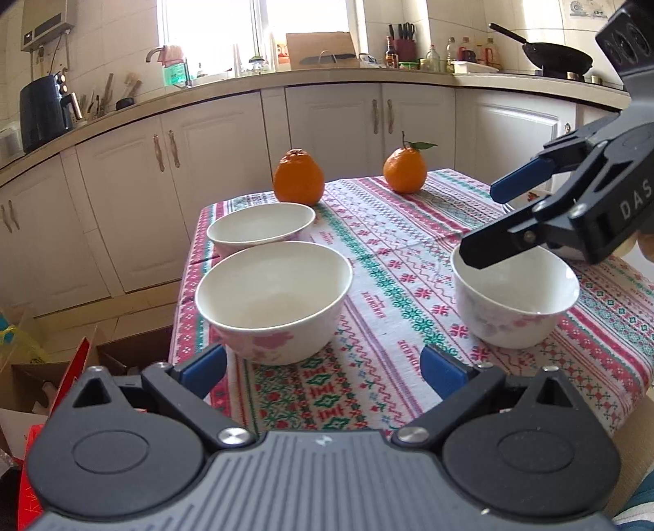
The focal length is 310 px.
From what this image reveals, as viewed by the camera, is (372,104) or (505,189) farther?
(372,104)

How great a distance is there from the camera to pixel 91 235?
38.03 inches

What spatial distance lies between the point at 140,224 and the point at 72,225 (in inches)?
12.91

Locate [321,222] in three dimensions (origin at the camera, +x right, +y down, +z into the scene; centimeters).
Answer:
(-0.4, -7.3, 42.1)

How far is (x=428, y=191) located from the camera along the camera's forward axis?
519mm

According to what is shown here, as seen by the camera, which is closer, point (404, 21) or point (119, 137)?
point (119, 137)

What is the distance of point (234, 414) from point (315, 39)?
1.662 meters

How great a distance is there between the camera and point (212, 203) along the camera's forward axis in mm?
1079

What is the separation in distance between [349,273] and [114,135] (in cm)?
110.9

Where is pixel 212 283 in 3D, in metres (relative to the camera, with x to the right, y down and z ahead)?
(-0.084, 0.006, 0.219)

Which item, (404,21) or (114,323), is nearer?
(114,323)

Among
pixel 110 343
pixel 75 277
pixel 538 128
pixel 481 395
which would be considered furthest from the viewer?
pixel 75 277

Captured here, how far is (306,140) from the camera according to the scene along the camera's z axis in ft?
3.487

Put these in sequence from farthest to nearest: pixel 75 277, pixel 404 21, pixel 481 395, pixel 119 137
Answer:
pixel 404 21
pixel 75 277
pixel 119 137
pixel 481 395

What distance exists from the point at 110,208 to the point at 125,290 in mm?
379

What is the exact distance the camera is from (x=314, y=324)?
175mm

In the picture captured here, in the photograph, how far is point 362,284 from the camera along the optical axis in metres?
0.290

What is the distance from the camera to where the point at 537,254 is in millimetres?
222

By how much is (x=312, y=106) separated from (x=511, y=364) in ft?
3.538

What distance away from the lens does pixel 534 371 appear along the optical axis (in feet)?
0.575

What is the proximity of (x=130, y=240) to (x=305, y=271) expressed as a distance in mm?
1102

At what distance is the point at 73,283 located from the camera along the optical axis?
102.4 cm

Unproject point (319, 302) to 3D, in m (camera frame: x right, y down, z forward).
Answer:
(-0.004, 0.022, 0.246)
